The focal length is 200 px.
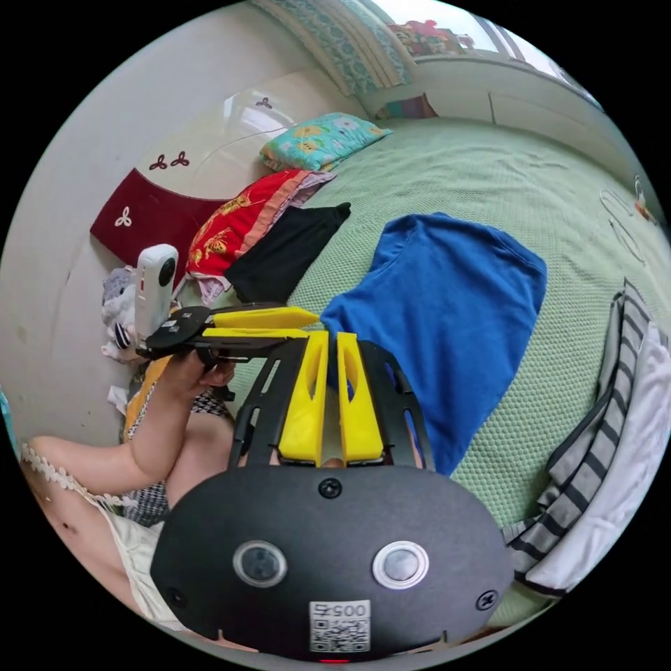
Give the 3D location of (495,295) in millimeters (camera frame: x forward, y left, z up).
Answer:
(164, -167, 47)

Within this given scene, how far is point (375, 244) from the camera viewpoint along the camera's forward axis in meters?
0.289

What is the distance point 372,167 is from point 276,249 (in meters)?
0.405

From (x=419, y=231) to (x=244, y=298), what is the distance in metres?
0.331

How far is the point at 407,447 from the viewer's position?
0.196 ft

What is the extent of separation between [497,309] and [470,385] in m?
0.085

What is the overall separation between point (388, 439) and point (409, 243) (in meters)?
0.243

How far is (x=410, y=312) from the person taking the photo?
0.674 ft

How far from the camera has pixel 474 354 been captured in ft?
0.527

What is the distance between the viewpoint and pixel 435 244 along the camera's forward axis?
213mm

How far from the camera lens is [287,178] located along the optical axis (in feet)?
1.628

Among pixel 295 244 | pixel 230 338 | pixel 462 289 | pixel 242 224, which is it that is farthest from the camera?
pixel 242 224

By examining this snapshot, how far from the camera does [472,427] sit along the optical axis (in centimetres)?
13.9

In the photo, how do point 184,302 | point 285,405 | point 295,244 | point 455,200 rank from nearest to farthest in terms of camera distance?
point 285,405, point 455,200, point 295,244, point 184,302

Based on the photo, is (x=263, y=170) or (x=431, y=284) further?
(x=263, y=170)

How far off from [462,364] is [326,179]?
653 mm

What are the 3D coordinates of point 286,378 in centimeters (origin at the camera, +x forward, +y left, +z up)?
(8.4, 2.3, -1.7)

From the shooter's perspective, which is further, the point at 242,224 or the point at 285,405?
the point at 242,224

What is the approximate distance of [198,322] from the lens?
0.155 metres

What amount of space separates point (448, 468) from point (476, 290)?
0.182 m

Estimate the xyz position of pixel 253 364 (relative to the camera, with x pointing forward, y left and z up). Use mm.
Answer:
(324, 148, -43)

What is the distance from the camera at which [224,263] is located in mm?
481

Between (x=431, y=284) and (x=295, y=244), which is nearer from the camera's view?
(x=431, y=284)
